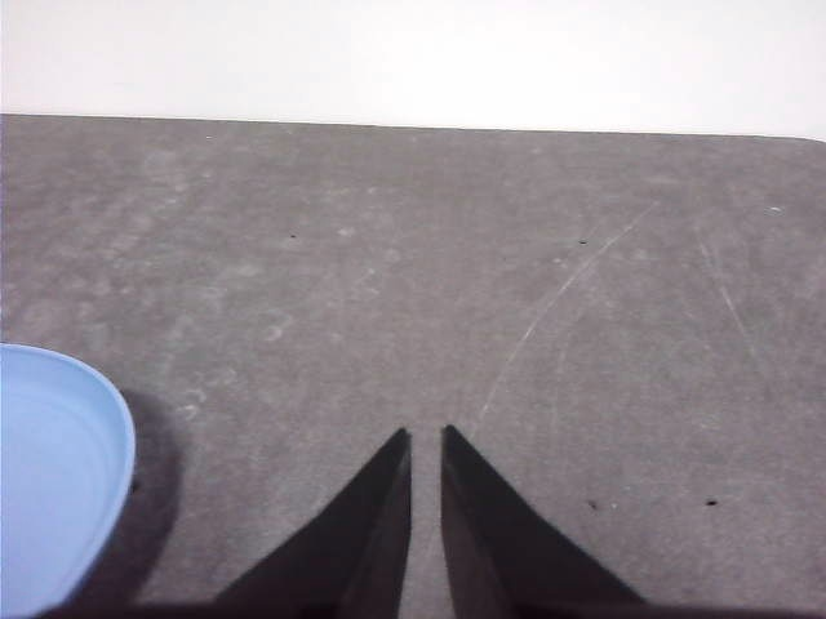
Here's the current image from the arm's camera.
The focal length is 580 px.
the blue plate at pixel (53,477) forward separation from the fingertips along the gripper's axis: 10.0 cm
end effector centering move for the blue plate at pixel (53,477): left: 15.7 cm / down: 8.4 cm
